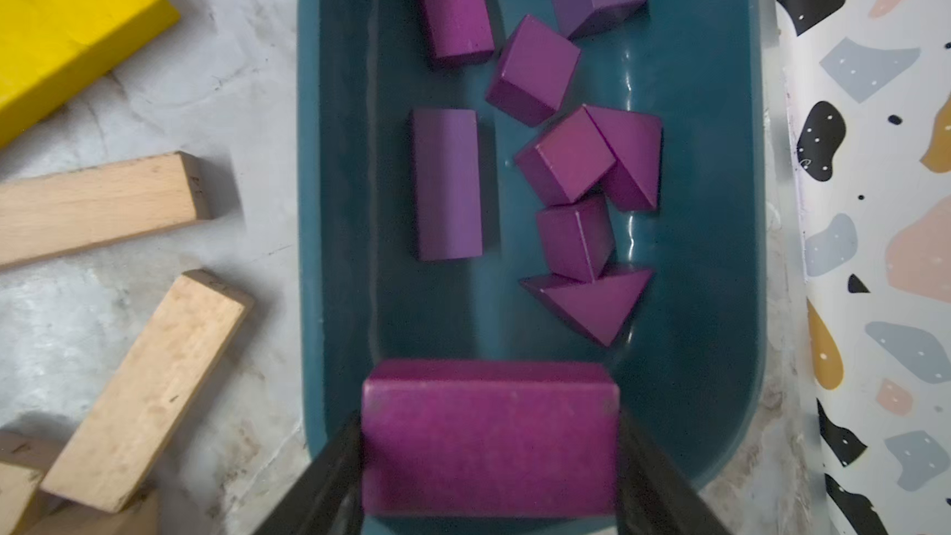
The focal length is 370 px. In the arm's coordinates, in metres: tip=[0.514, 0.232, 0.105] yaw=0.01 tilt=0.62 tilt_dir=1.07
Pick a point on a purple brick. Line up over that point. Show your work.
Purple brick: pixel (488, 438)
Spot straight below the gripper: (492, 428)
Error right in the picture ≈ -0.004 m
Error up in the picture ≈ 0.002 m
Picture right, in the arm's axes = (cos(yaw), sin(yaw)) = (cos(0.01), sin(0.01)) = (1.000, 0.010)
Picture up, in the arm's axes = (-sin(yaw), cos(yaw)) = (-0.010, 1.000)
Move = error right * picture right + error up * picture up = -0.004 * (1.000, 0.010) + 0.002 * (-0.010, 1.000) = (-0.004, 0.002) m
Target = tip + move = (0.514, 0.232) + (-0.004, 0.002) = (0.510, 0.234) m
Distance to move = sqrt((-0.004)^2 + 0.002^2) = 0.004 m
Lined up before the move (within 0.02 m)? 0.004 < 0.02, so yes
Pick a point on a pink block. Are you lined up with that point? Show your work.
Pink block: pixel (565, 158)
Spot straight below the gripper: (492, 428)
Error right in the picture ≈ 0.049 m
Error up in the picture ≈ 0.078 m
Picture right, in the arm's axes = (cos(yaw), sin(yaw)) = (cos(0.01), sin(0.01)) = (1.000, 0.010)
Picture up, in the arm's axes = (-sin(yaw), cos(yaw)) = (-0.010, 1.000)
Move = error right * picture right + error up * picture up = 0.049 * (1.000, 0.010) + 0.078 * (-0.010, 1.000) = (0.048, 0.078) m
Target = tip + move = (0.514, 0.232) + (0.048, 0.078) = (0.562, 0.310) m
Distance to move = sqrt(0.048^2 + 0.078^2) = 0.092 m
Lined up (within 0.02 m)? 0.092 >= 0.02, so no
